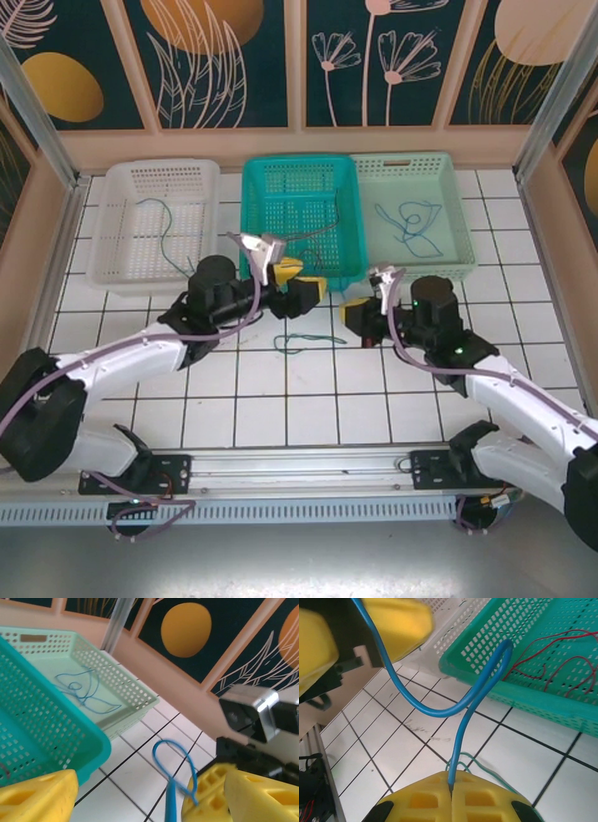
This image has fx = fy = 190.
**Question:** Give me the range from the camera to the surface at (367, 667).
A) 69.2 cm
B) 33.2 cm
C) 99.8 cm
D) 48.0 cm
**Answer:** A

**Question:** What's the camera's distance to the surface at (332, 778)?
A) 9.6 cm
B) 20.3 cm
C) 4.5 cm
D) 43.0 cm
**Answer:** D

**Question:** Tell me the distance from the viewpoint to the surface at (467, 617).
A) 37.5 cm
B) 67.2 cm
C) 21.0 cm
**Answer:** A

**Question:** camera to the surface at (352, 765) distance pls
A) 42.2 cm
B) 81.3 cm
**Answer:** A

**Question:** Depth order question: does the surface at (578, 722) come after the surface at (530, 760) going away from the camera?
A) Yes
B) No
**Answer:** B

**Question:** What's the camera depth reading for the surface at (459, 652)?
A) 55.4 cm
B) 29.5 cm
**Answer:** B

